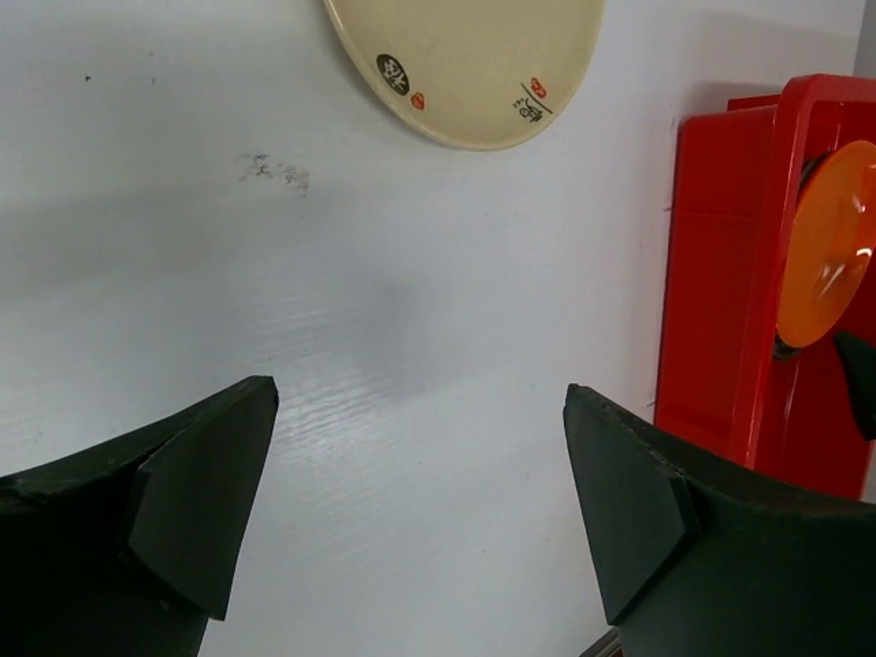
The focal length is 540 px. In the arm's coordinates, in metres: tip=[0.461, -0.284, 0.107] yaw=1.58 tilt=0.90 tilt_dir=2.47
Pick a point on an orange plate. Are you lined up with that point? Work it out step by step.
Orange plate: at (835, 222)
Where the gripper would land if lowered straight down: (289, 335)
Offset right in the picture ≈ 0.394 m
Offset up in the picture ≈ 0.041 m
Picture right, in the arm's axes = (cos(yaw), sin(yaw)) = (cos(1.58), sin(1.58)) = (-0.009, 1.000)
Picture up, in the arm's axes = (-sin(yaw), cos(yaw)) = (-1.000, -0.009)
Move = offset right × picture right + offset up × picture up = 0.394 × (-0.009, 1.000) + 0.041 × (-1.000, -0.009) = (-0.045, 0.394) m
New position = tip + move = (0.461, -0.284) + (-0.045, 0.394) = (0.416, 0.110) m
Length of the move = √((-0.045)² + 0.394²) = 0.397 m
Lined up (within 0.02 m)? 0.397 ≥ 0.02, so no
